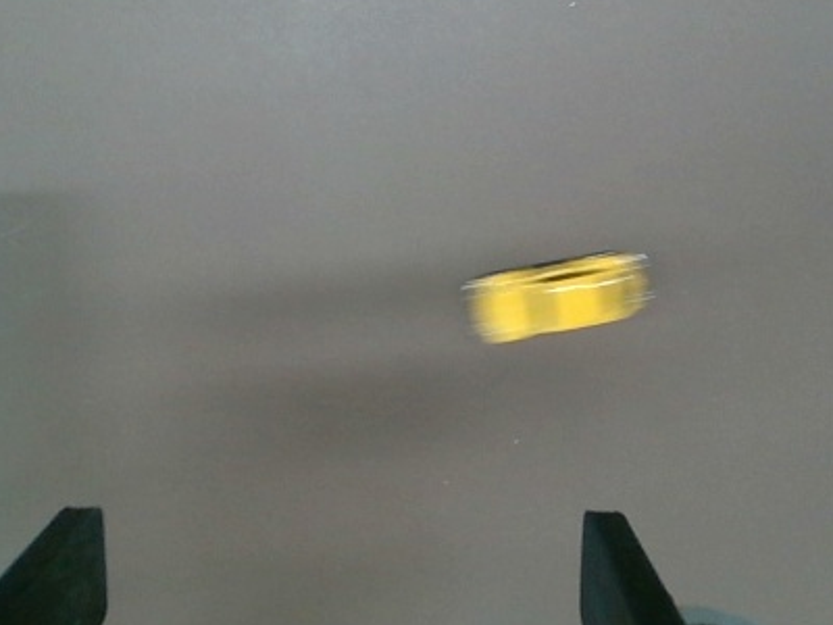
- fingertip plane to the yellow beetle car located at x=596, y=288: 38.3 centimetres
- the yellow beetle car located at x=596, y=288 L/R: Right
